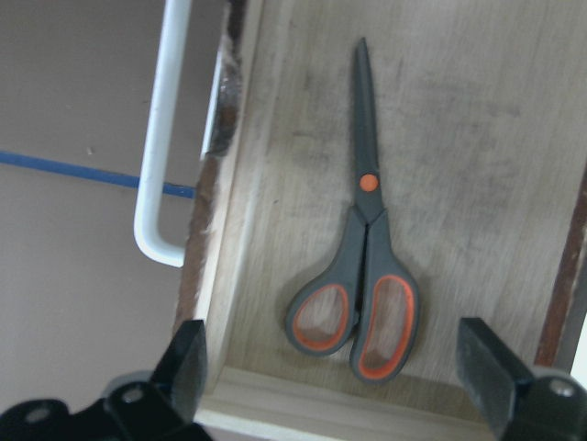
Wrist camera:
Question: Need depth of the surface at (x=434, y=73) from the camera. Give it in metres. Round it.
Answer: 0.24 metres

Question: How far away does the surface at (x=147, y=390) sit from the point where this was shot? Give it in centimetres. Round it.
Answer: 10 centimetres

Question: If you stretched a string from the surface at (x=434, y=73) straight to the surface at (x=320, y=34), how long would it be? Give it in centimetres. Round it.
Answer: 7 centimetres

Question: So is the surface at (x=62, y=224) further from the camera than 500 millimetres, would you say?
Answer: no

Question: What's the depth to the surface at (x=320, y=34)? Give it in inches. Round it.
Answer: 9 inches

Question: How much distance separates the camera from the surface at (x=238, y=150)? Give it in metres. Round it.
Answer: 0.20 metres

